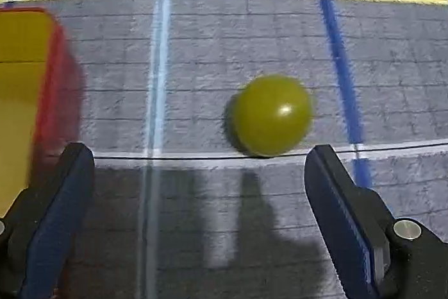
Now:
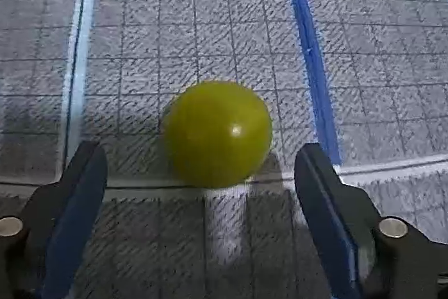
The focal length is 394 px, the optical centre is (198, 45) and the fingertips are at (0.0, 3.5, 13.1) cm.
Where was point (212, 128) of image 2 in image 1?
[271, 107]
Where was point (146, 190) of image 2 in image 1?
[217, 160]
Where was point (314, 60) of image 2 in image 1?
[342, 65]
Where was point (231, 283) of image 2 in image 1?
[283, 232]
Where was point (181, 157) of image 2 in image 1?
[246, 134]
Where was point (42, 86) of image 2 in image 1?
[131, 83]
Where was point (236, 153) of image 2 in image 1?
[288, 125]
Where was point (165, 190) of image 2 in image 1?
[231, 160]
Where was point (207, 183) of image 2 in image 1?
[264, 154]
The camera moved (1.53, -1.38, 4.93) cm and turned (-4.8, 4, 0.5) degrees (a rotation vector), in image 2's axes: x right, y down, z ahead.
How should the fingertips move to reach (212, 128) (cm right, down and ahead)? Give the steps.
Same point in image 1: (271, 107)
Lens distortion: small
Corrected for the turn = (271, 107) rotated by (4.8, -4, -0.5) degrees = (243, 73)
Parallax in y = 73 - 128 = -55 px
Pixels from centre = 73 - 45 = 28 px
Depth = (focal length · move down - pixels from centre · move ahead) / parallax = (394 · (-1.38) - 28 · 4.93) / (-55) = (-543.72 - 138.04) / (-55) = -681.76 / (-55) = 12.4 cm
Right of the camera = (x - centre x) · depth / focal length = (212 - 198) · 12.4 / 394 = 0.4 cm
Down from the camera = (y - centre y) · depth / focal length = (128 - 45) · 12.4 / 394 = 2.6 cm
Offset = (right, down, depth) - fingertips = (0.4, 2.6, 12.4) - (0.0, 3.5, 13.1) = (0.4, -0.9, -0.7) cm
If I closed now, would that point be between the fingertips? yes
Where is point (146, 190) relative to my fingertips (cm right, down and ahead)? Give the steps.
Same point in image 1: (217, 160)
Lens distortion: small
Corrected for the turn = (217, 160) rotated by (4.8, -4, -0.5) degrees = (190, 125)
Parallax in y = 125 - 190 = -65 px
Pixels from centre = 125 - 45 = 80 px
Depth = (focal length · move down - pixels from centre · move ahead) / parallax = (394 · (-1.38) - 80 · 4.93) / (-65) = (-543.72 - 394.4) / (-65) = -938.12 / (-65) = 14.4 cm
Right of the camera ≈ -2.0 cm
Down from the camera ≈ 5.6 cm
Offset = (right, down, depth) - fingertips = (-2.0, 5.6, 14.4) - (0.0, 3.5, 13.1) = (-2.0, 2.1, 1.3) cm
If I closed now, would that point be between the fingertips? no
